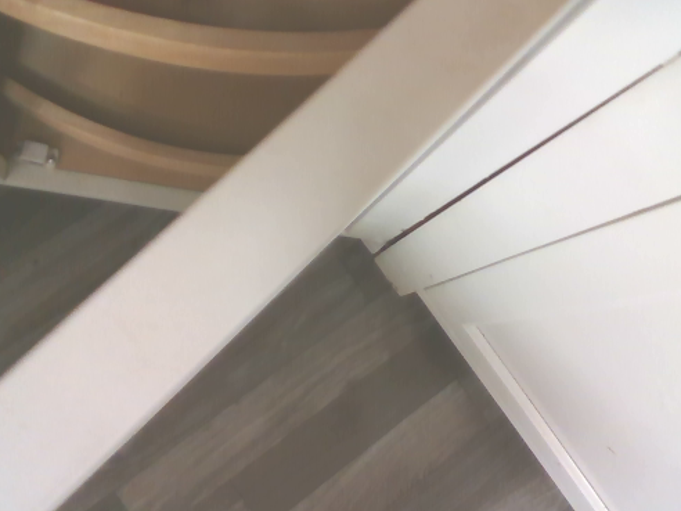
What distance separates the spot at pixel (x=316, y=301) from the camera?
92.0 centimetres
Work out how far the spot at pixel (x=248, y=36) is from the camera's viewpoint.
48.5 centimetres
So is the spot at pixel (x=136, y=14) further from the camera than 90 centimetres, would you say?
Nope
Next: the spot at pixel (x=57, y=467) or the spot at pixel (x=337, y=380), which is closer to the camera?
The spot at pixel (x=57, y=467)
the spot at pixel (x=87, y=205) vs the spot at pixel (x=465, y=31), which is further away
The spot at pixel (x=87, y=205)
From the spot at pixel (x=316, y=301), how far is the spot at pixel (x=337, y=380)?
8.9 centimetres
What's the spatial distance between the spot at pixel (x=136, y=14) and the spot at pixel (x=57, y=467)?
38.7 centimetres
